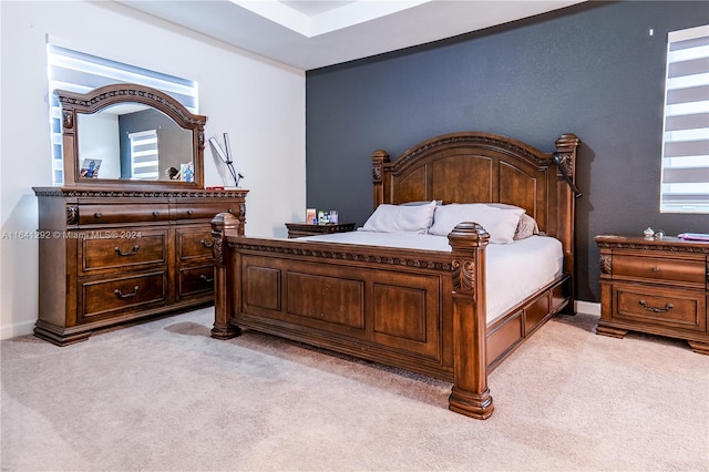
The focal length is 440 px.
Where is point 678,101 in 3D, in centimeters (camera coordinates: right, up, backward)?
(241, 100, -325)

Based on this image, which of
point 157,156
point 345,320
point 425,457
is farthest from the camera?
point 157,156

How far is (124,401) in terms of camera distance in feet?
6.85

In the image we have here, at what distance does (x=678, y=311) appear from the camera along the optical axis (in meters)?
2.83

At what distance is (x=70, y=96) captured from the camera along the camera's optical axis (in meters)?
3.24

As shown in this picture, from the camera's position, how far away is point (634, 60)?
3.38 meters

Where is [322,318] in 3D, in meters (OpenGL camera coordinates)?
(-0.19, -0.48, -2.57)

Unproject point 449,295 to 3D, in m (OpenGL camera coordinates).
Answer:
(0.45, -0.28, -2.07)

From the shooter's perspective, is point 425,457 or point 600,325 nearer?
point 425,457

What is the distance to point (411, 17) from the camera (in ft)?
12.5

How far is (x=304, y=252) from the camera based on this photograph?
2.62 meters

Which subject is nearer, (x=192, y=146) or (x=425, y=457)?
(x=425, y=457)

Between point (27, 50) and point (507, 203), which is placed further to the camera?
point (507, 203)

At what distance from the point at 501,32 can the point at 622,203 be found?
1.86 m

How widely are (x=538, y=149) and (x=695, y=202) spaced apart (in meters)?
1.21

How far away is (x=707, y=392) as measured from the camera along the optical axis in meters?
2.16

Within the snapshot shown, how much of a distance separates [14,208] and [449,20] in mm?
3753

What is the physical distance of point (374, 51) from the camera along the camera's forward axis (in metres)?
4.70

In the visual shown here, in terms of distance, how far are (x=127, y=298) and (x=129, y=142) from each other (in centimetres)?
130

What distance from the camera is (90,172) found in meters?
3.37

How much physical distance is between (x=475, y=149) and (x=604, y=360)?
217 centimetres

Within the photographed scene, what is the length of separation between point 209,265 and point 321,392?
2.12m

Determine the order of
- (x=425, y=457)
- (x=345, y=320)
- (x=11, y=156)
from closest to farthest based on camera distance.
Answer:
(x=425, y=457) → (x=345, y=320) → (x=11, y=156)
